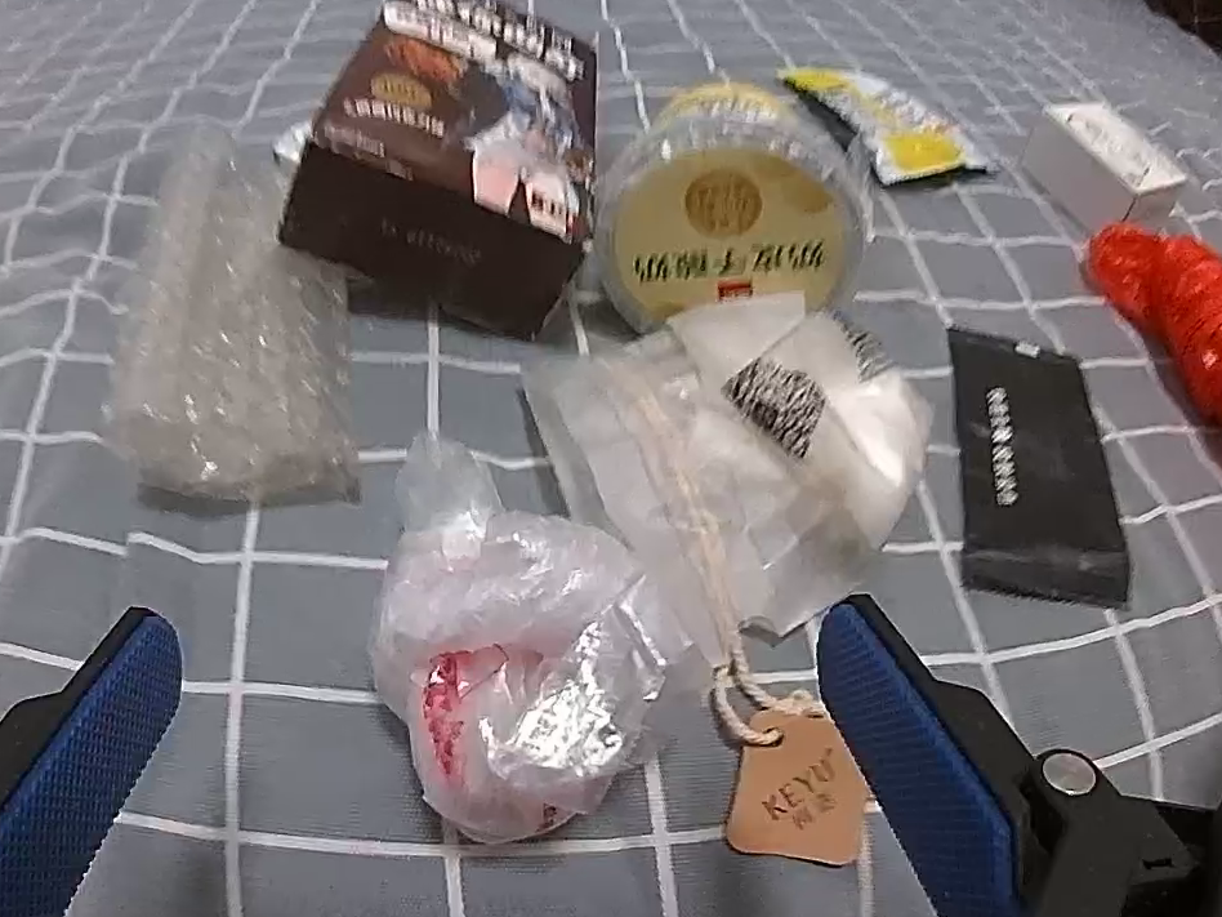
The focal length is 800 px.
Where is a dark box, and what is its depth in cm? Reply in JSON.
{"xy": [453, 161], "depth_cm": 22.6}
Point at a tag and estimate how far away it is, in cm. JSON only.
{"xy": [797, 795], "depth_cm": 16.0}
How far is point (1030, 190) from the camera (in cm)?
33.0
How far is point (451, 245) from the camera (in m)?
0.235
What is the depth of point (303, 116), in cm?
37.0
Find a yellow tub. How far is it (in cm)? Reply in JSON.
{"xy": [728, 228], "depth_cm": 23.3}
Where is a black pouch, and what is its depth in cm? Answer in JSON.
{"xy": [1031, 470], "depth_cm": 21.7}
